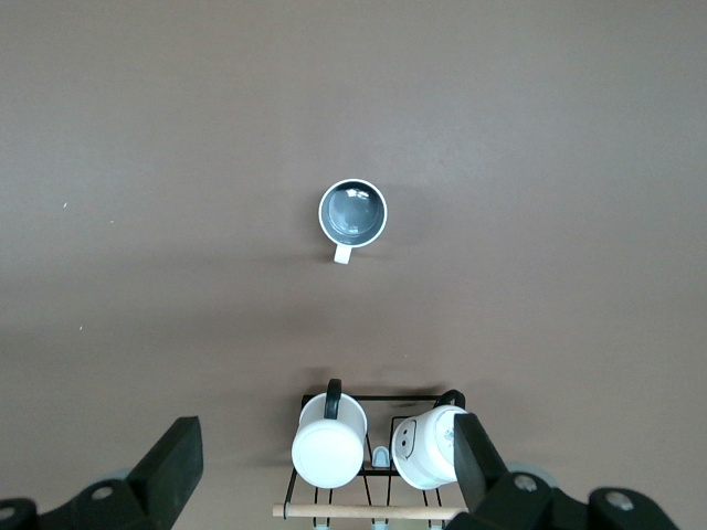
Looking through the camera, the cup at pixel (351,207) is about 592 mm away.
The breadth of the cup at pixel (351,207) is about 87 mm.
